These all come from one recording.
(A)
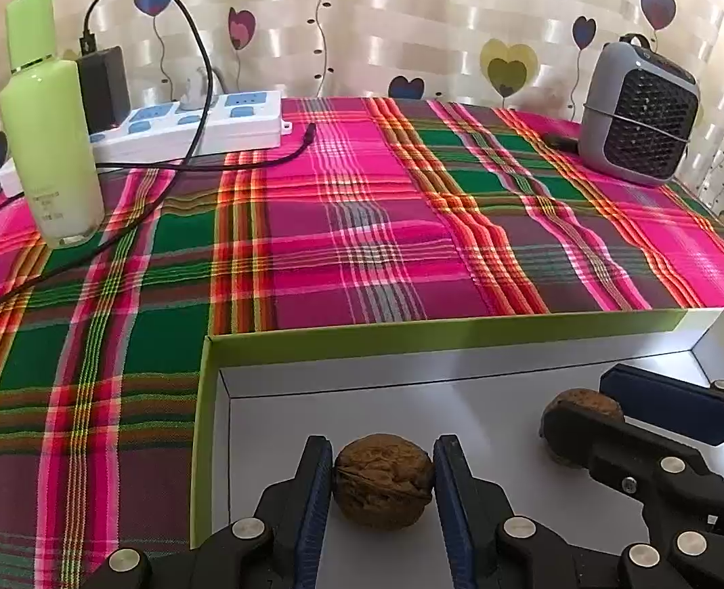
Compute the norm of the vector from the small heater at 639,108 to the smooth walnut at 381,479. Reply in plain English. Straight line: 36.7 centimetres.
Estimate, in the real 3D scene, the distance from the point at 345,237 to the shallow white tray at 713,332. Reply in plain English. Approximately 20.7 centimetres.
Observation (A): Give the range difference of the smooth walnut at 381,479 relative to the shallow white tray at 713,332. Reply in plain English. Approximately -5.8 centimetres.
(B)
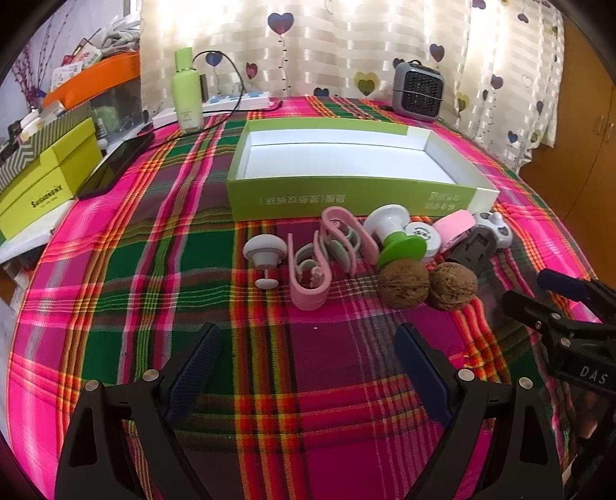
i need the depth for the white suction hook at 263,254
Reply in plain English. Around 13.2 centimetres.
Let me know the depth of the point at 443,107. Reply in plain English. It's 54.0 centimetres away.
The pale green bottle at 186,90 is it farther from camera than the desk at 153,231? Yes.
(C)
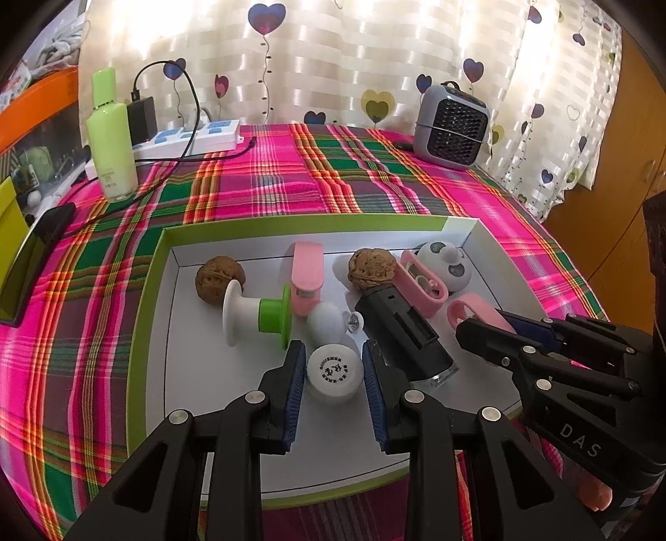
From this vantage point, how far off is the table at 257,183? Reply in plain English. It's roughly 23.5 centimetres from the lens.
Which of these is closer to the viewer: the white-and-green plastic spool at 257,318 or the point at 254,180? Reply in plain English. The white-and-green plastic spool at 257,318.
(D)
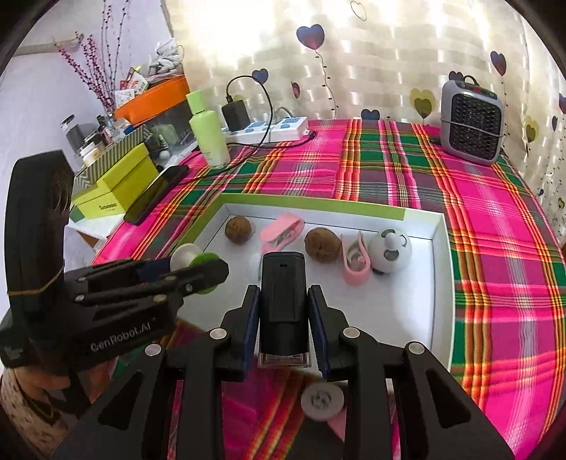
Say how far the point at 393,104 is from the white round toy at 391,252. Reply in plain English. Approximately 42.8 centimetres.
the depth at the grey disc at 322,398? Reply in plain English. 10.5 centimetres, roughly.
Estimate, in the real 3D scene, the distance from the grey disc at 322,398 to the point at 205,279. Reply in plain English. 10.9 centimetres
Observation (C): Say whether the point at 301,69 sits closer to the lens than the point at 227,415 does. No.
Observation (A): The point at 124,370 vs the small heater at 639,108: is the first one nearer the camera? Yes.
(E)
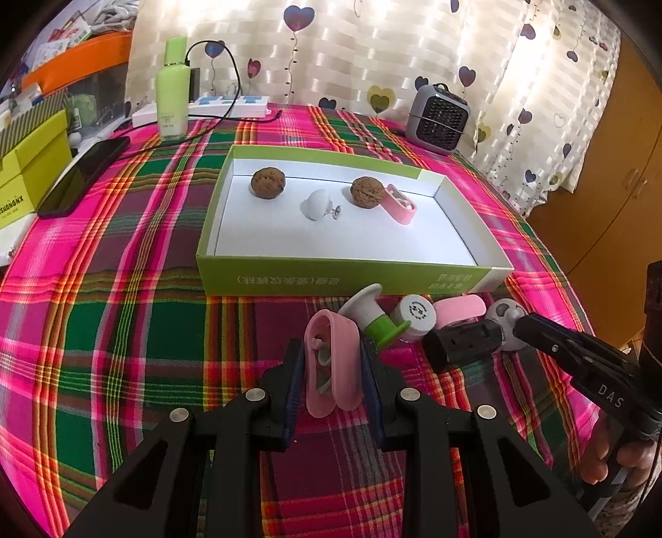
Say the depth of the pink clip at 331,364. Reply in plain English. Looks like 10.4 centimetres.
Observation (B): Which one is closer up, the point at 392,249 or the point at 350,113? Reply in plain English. Closer: the point at 392,249
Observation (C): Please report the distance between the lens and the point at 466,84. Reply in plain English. Around 41.1 centimetres.
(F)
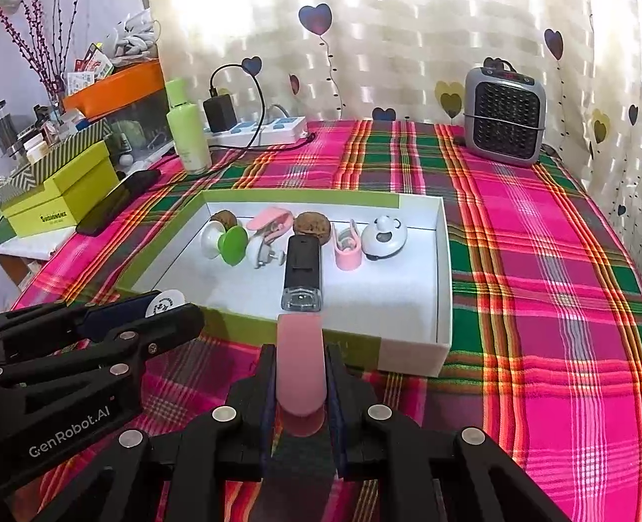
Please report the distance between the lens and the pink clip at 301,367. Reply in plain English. 10.5 centimetres from the camera.
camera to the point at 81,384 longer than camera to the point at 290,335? No.
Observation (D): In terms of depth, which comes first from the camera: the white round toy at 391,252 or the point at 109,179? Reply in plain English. The white round toy at 391,252 is closer.
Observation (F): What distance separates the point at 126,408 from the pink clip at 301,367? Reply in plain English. Around 6.4 centimetres, point to point.
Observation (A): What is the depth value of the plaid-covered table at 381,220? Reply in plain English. Estimated at 23.2 centimetres.
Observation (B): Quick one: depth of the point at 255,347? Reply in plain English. Estimated at 11.3 centimetres.
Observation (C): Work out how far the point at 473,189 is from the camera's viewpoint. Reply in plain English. It's about 32.2 centimetres away.
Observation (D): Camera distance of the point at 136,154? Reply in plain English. The depth is 38.9 centimetres.
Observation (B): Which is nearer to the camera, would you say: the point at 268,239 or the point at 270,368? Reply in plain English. Should be the point at 270,368.
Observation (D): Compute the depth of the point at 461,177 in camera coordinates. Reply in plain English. 22.6 centimetres.
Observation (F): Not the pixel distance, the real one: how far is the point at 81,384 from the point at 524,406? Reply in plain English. Close to 21.7 centimetres.
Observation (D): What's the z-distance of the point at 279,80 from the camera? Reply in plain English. Maybe 44.5 centimetres.
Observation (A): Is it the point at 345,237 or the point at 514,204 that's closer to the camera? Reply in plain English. The point at 345,237 is closer to the camera.
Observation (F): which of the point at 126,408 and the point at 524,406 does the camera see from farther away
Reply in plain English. The more distant is the point at 524,406.
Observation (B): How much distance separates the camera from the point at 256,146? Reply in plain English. The camera is 25.8 centimetres from the point at 256,146.
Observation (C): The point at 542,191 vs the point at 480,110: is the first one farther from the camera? Yes.
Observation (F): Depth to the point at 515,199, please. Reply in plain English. That's 29.8 centimetres.
